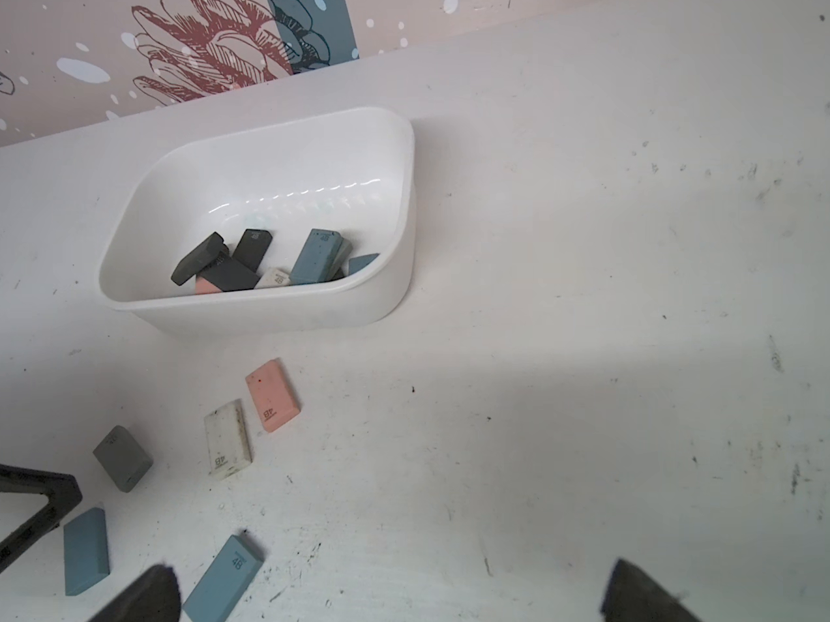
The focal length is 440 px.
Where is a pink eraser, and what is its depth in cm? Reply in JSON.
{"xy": [266, 383], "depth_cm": 31.3}
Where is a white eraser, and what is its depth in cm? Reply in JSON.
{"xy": [223, 424], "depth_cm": 30.7}
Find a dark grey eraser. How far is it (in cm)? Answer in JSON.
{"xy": [123, 459], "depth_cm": 31.5}
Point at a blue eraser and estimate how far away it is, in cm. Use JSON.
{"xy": [232, 570], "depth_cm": 25.7}
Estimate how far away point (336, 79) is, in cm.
48.9
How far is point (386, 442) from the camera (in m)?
0.279
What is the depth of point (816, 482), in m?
0.212
